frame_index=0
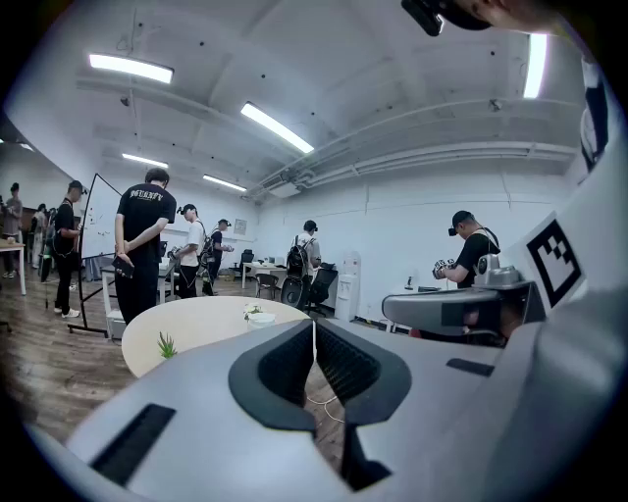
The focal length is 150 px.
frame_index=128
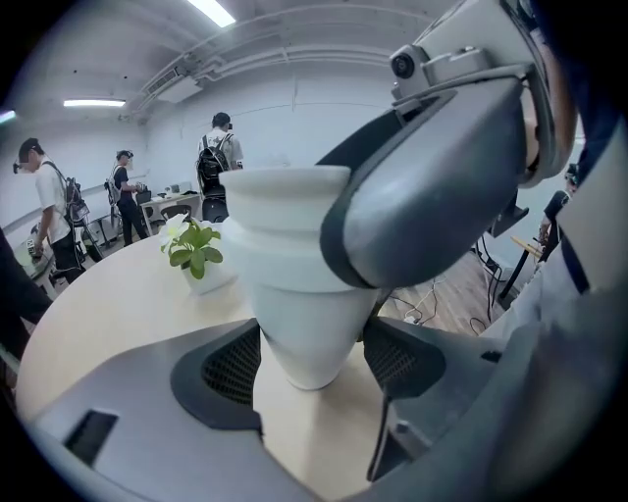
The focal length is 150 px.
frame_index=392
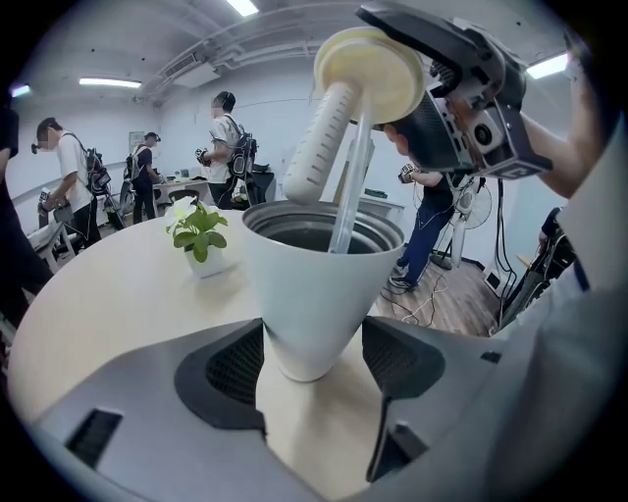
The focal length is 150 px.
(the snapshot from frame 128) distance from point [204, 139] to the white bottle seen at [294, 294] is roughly 6 ft
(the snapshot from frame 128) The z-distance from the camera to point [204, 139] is 3 ft.
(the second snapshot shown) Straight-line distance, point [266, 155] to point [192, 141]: 6 ft.
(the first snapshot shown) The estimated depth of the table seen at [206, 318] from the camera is 2 ft.
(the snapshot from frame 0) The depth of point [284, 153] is 10 ft.
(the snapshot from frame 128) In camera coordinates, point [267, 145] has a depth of 7 ft.
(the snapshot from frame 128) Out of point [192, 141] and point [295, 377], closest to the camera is point [295, 377].
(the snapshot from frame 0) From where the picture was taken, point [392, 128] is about 6 ft away.
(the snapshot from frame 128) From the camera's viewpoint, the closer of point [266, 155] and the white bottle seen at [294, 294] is the white bottle seen at [294, 294].
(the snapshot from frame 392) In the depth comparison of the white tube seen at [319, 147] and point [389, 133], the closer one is the white tube seen at [319, 147].
